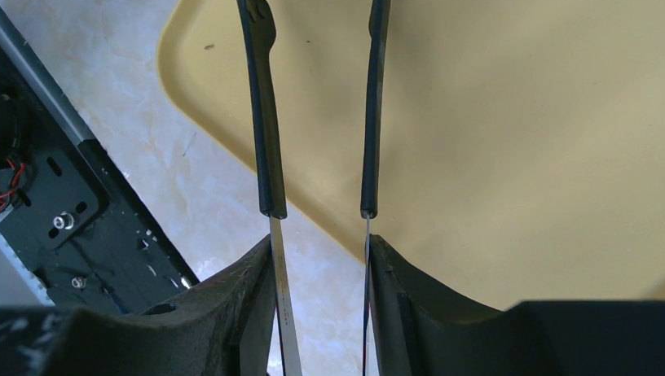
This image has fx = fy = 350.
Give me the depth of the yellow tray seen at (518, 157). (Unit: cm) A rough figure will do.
Somewhere near 19 centimeters.
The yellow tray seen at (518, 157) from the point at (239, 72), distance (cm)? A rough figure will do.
The distance is about 17 centimeters.
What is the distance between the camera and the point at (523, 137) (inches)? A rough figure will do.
Close to 7 inches.
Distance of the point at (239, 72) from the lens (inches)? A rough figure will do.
I'd say 8 inches.
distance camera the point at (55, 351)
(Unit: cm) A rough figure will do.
Approximately 3 centimeters.
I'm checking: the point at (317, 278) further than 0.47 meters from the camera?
nope
